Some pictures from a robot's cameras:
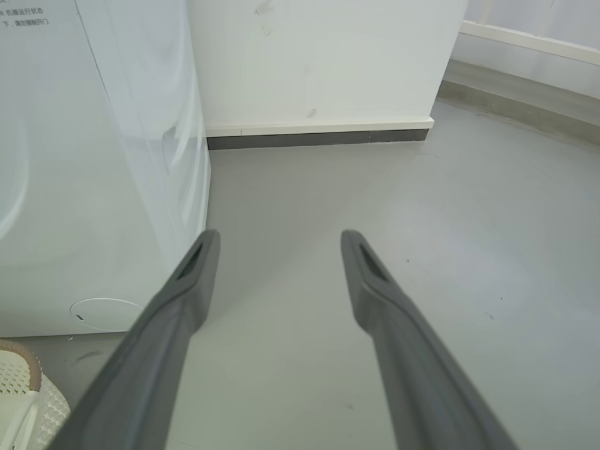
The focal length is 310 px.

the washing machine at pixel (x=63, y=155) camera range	24.8 cm
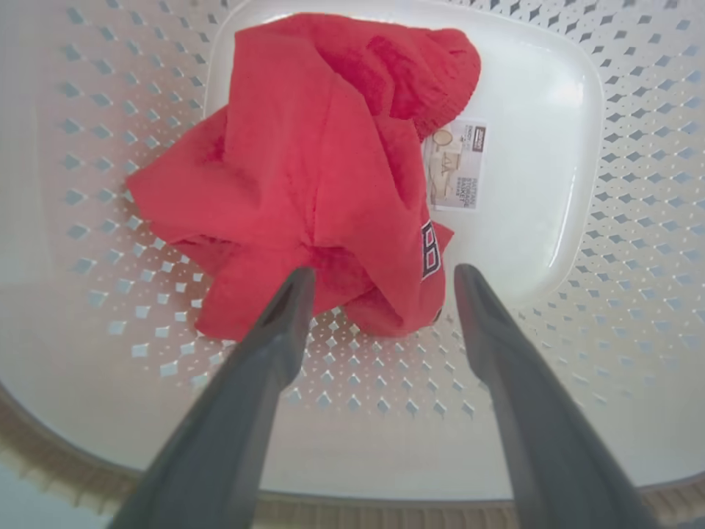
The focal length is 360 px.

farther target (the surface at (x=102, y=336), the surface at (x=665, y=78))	the surface at (x=665, y=78)
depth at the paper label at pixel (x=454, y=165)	24.4 cm
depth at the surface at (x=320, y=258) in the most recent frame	18.6 cm
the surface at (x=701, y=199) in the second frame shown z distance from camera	16.7 cm
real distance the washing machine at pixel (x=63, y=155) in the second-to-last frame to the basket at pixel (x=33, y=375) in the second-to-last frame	26.4 cm
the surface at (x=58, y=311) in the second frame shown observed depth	13.4 cm
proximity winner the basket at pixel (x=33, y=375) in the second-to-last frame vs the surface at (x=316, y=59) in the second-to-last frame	the basket at pixel (x=33, y=375) in the second-to-last frame
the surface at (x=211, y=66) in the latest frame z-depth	20.4 cm
